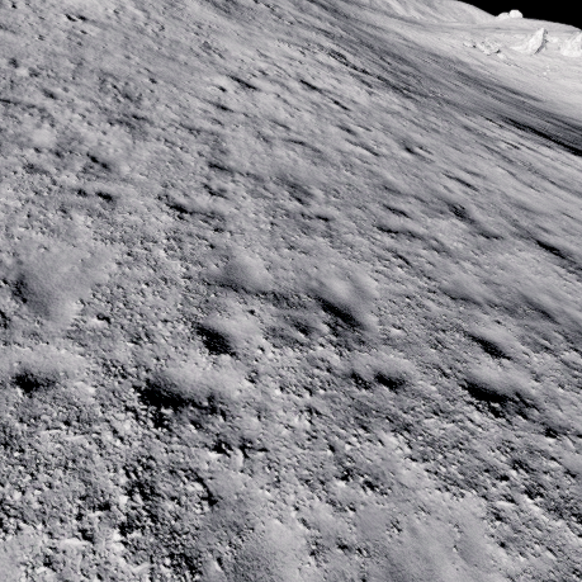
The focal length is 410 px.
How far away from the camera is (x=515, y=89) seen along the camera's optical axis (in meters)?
34.8

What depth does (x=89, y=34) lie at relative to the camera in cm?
1485

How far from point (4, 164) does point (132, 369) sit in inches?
218

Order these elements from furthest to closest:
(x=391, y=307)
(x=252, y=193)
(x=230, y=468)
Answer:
1. (x=252, y=193)
2. (x=391, y=307)
3. (x=230, y=468)

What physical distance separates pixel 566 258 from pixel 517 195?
3.37 m

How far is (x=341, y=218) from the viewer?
847cm

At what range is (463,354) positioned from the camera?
5917 millimetres

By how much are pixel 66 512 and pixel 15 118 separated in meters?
8.98

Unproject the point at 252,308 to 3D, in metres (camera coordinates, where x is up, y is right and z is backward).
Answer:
(-0.26, -0.54, -5.83)

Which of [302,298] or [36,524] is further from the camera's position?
[302,298]

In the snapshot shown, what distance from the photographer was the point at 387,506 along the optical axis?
397 cm

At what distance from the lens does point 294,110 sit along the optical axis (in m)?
13.5

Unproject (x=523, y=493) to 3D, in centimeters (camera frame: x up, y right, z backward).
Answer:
(-221, 253, -434)

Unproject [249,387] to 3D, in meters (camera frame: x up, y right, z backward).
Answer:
(-1.14, -0.49, -4.77)

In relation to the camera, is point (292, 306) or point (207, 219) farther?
point (207, 219)

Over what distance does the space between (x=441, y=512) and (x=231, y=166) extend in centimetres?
790

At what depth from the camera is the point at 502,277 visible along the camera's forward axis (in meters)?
7.90

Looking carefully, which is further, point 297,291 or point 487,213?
point 487,213

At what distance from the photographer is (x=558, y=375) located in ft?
19.5

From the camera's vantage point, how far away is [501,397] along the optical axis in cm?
539

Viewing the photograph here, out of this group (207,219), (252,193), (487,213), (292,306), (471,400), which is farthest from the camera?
(487,213)

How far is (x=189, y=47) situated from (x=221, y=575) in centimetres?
1831

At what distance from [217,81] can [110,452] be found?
13.4 meters
